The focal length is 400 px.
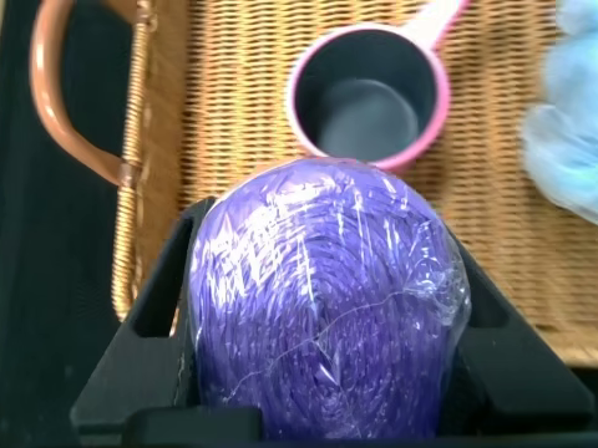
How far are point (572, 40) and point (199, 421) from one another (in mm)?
232

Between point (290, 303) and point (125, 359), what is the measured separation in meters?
0.032

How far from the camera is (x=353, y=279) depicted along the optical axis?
0.075 m

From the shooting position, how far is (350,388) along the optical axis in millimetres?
73

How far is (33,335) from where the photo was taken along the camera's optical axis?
0.972 ft

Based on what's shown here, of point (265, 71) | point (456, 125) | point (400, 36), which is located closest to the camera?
point (400, 36)

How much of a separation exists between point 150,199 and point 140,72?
0.080 metres

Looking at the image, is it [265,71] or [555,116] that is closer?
[555,116]

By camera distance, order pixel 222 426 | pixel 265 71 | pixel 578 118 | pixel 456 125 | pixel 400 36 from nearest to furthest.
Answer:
1. pixel 222 426
2. pixel 578 118
3. pixel 400 36
4. pixel 456 125
5. pixel 265 71

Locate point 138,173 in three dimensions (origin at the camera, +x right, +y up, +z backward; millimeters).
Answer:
(-99, 31, -243)

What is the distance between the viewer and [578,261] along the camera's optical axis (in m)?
0.252

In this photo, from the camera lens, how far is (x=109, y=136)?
0.314m

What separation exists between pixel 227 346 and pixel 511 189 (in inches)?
9.70

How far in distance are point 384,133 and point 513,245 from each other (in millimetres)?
108

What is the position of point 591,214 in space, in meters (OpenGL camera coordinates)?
(0.148, 0.005, -0.214)

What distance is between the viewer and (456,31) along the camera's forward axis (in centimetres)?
28.9

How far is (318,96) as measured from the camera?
0.279 meters

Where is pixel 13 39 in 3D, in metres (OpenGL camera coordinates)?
(-0.261, 0.169, -0.344)

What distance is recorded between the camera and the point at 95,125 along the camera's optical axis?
31.7cm

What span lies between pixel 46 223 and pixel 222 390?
1.003 feet

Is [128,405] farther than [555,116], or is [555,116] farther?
[555,116]

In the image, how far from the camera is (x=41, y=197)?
31.7 centimetres

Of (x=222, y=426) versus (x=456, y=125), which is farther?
(x=456, y=125)
